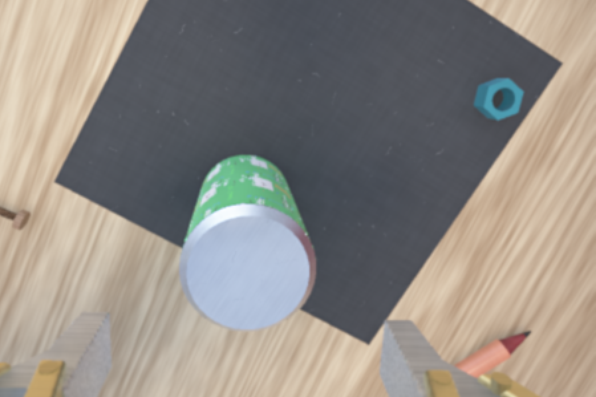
### Determine the displacement, expressed in the gripper frame, that brings the fingertips to the marker at [491, 355].
Right by 19.2 centimetres, down by 14.1 centimetres, forward by 17.8 centimetres

### how far is the bolt at [4, 213] off the gripper centerline, left or right?
Left by 17.8 centimetres

### Distance between end-effector fingertips and the can at [246, 248]?
Around 6.4 centimetres

